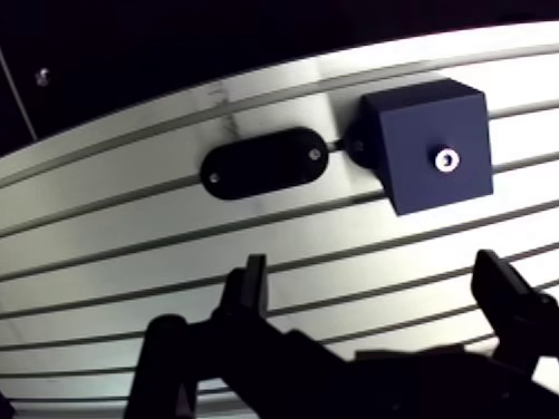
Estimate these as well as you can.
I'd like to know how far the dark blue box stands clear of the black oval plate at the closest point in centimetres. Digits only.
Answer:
3.1
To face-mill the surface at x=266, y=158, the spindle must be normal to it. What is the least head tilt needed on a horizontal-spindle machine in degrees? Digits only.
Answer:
84
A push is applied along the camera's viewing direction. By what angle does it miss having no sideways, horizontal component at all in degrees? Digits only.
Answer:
25
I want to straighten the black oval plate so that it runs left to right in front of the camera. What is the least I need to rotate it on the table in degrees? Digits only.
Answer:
13
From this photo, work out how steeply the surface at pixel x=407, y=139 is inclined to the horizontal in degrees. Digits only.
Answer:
2
